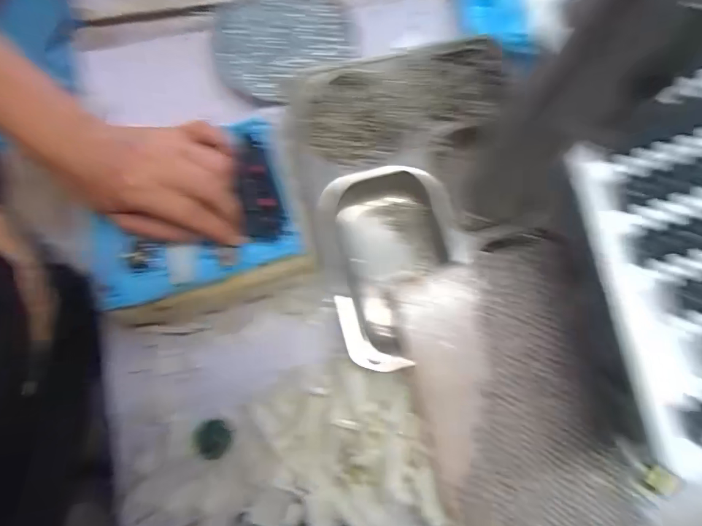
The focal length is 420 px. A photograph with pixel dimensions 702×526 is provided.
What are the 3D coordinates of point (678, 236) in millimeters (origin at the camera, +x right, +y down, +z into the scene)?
(187, -15, 221)

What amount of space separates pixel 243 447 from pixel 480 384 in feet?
0.666

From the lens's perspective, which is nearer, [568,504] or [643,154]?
[643,154]

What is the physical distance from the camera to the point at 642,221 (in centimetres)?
23.1

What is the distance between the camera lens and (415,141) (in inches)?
14.96

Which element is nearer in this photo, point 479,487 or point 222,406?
point 479,487

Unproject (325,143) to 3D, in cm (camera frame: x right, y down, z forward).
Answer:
(-2.2, -11.0, 38.4)

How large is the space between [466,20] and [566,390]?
38.9cm

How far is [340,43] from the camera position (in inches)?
17.06

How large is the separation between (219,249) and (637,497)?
0.415 metres

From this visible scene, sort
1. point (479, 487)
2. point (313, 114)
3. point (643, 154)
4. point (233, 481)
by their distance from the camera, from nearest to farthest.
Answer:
point (643, 154), point (479, 487), point (233, 481), point (313, 114)

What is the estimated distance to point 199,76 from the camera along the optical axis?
1.639 feet

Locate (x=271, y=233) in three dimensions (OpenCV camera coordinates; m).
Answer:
(-0.068, -0.025, 0.369)

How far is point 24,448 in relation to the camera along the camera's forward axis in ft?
1.350

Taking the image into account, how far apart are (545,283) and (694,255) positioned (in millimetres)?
129

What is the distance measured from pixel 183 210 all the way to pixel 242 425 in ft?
0.601

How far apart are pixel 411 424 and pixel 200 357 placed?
19.4 centimetres

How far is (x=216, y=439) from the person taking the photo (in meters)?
0.359

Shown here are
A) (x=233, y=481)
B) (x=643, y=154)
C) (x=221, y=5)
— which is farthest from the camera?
(x=221, y=5)

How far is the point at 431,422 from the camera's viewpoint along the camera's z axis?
1.092 ft

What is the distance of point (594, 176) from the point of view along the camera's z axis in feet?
0.799

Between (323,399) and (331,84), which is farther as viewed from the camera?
(331,84)

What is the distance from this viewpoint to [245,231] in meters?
0.357
